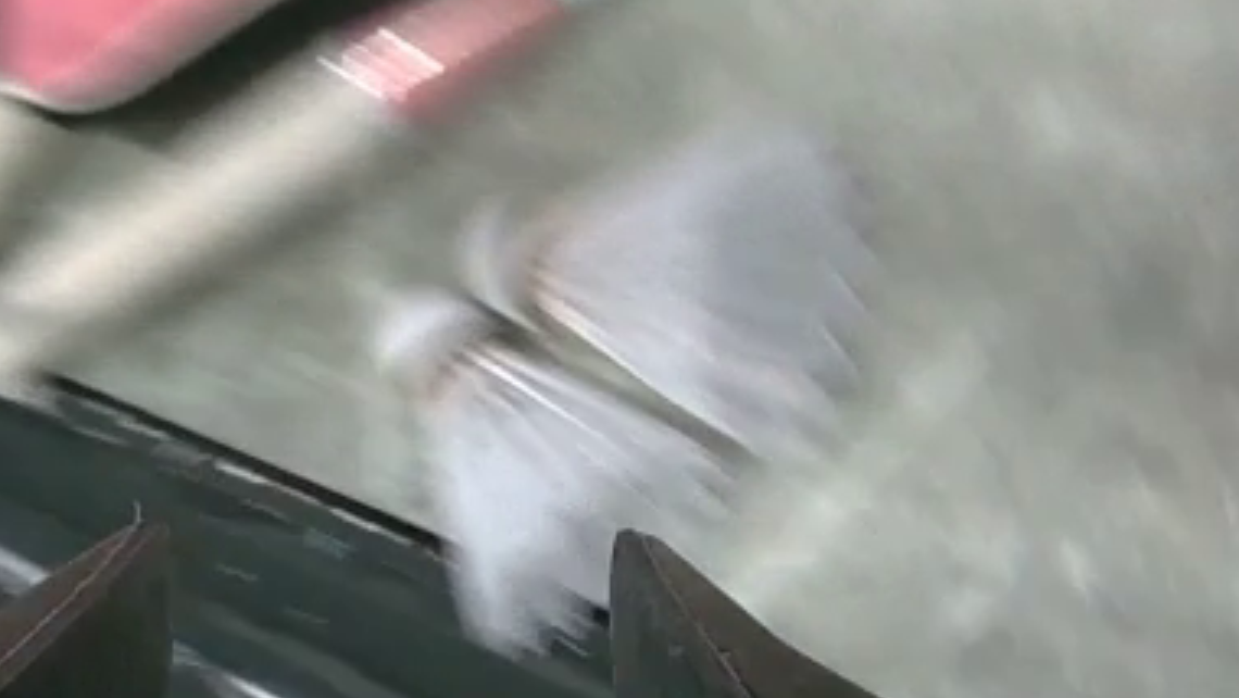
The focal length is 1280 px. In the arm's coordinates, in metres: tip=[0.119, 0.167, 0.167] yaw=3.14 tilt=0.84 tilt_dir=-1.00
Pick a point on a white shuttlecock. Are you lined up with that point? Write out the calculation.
White shuttlecock: at (702, 272)
Going straight down, the gripper lands at: (783, 363)
Error right in the image ≈ -0.019 m
Error up in the image ≈ 0.019 m
Image right, in the arm's axes = (cos(yaw), sin(yaw)) = (cos(3.14), sin(3.14)) = (-1.000, 0.002)
Image up, in the arm's axes = (-sin(yaw), cos(yaw)) = (-0.002, -1.000)
Move = error right · image right + error up · image up = -0.019 · (-1.000, 0.002) + 0.019 · (-0.002, -1.000) = (0.019, -0.019) m
New position = tip + move = (0.119, 0.167) + (0.019, -0.019) = (0.138, 0.148) m
Distance to move = √(0.019² + (-0.019)²) = 0.027 m
Lined up (within 0.02 m)? 0.027 ≥ 0.02, so no
